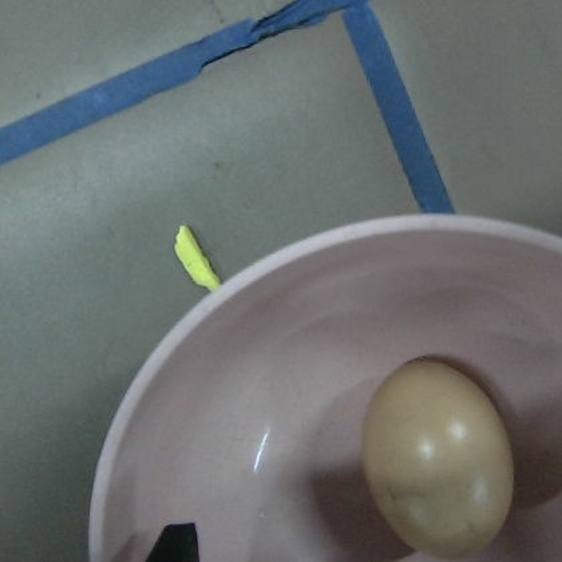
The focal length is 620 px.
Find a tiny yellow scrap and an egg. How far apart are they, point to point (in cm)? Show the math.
Tiny yellow scrap: pixel (188, 249), depth ≈ 19.5 cm
Egg: pixel (436, 460), depth ≈ 17.3 cm
Difference in the image plane ≈ 9.7 cm
Depth difference = 19.5 - 17.3 = 2.2 cm
Total distance = √(difference in the image plane² + depth difference²) = √(9.7² + 2.2²) = 9.9 cm
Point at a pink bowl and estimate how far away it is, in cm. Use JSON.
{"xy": [232, 439], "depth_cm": 19.0}
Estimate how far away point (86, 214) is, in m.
0.195
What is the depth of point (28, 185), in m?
0.194
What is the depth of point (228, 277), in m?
0.198
